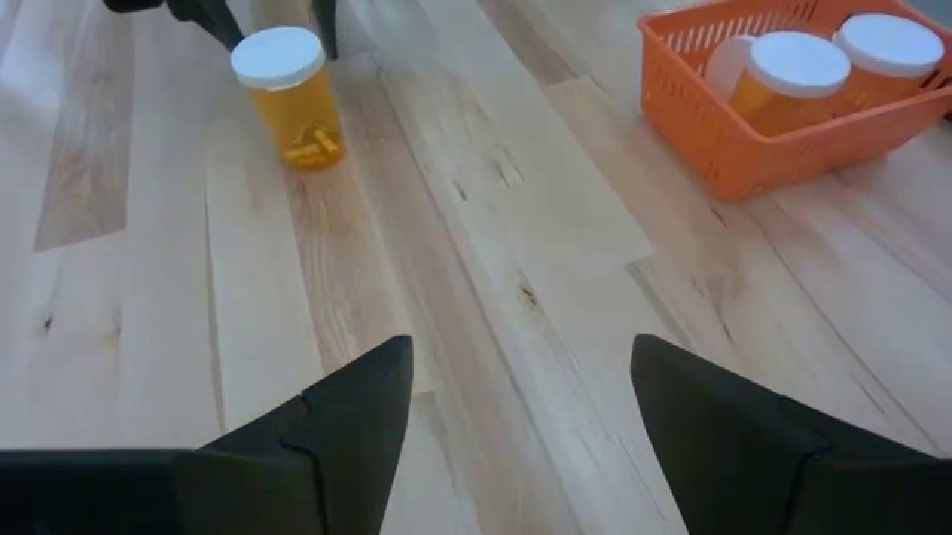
The bottle at (278, 57) needs to end up where the orange basket at (745, 162) is; how far left/right, up/down and forward/back should it go by the camera's axes?
1: right: 22.8 cm; up: 5.3 cm; back: 0.4 cm 2: left: 22.8 cm; up: 5.3 cm; back: 0.4 cm 3: left: 22.8 cm; down: 5.3 cm; back: 0.4 cm 4: right: 22.8 cm; down: 5.3 cm; back: 0.4 cm

4

To land on the round white cap at (798, 64), should the orange basket at (745, 162) move up or down on screen?
1: down 2: up

2

Which direction, right or left, would a robot push the round white cap at (798, 64) to get it to the bottle?
1: left 2: right

1

Is the bottle too wide to fit between gripper fingers that open to 2.3 cm?
1: Yes 2: No

1

